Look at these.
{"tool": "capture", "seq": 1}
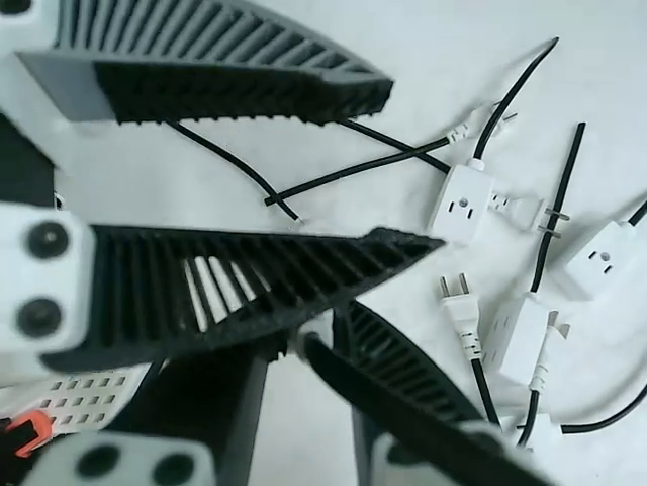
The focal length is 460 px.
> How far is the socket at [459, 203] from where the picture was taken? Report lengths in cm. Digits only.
28.0
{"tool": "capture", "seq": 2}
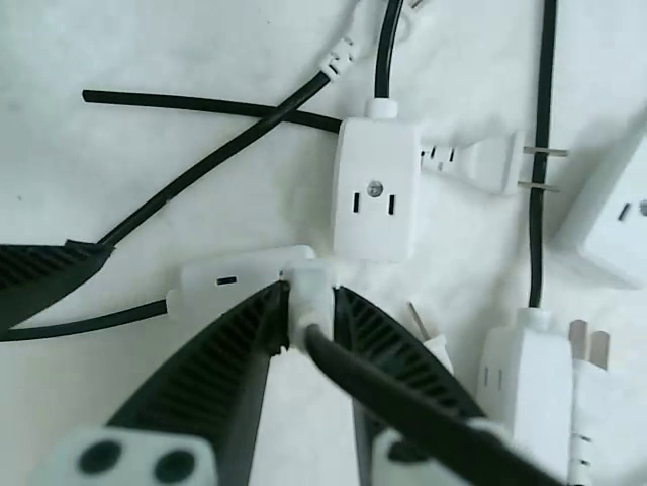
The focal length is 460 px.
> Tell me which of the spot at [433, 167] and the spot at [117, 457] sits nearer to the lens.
spot at [117, 457]
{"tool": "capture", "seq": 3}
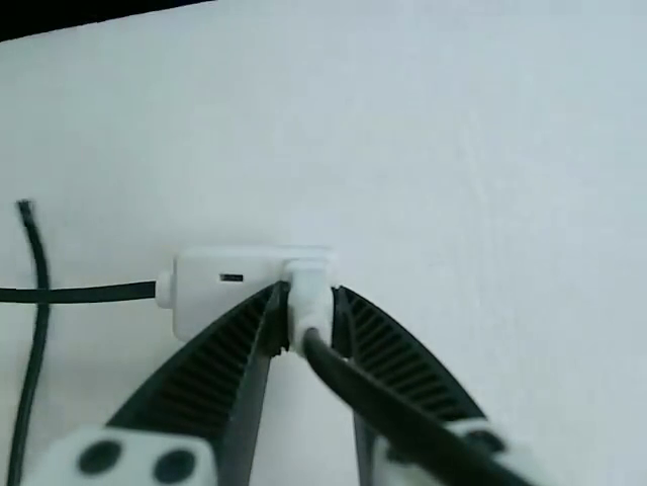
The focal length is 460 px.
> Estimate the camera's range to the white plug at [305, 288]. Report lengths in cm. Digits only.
12.9
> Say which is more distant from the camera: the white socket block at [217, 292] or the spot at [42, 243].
spot at [42, 243]
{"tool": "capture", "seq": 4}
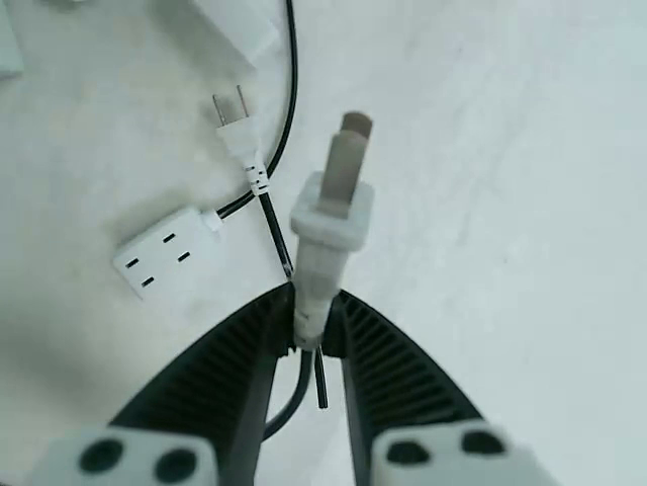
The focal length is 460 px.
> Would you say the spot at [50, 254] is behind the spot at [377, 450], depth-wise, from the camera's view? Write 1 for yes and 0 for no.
1
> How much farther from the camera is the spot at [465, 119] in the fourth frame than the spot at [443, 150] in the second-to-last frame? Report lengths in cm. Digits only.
3.9
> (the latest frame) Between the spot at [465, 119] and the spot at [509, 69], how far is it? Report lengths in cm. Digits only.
3.4
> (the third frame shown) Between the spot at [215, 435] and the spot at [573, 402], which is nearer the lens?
spot at [215, 435]
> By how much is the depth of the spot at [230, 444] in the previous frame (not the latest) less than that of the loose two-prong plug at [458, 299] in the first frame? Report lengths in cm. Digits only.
19.5
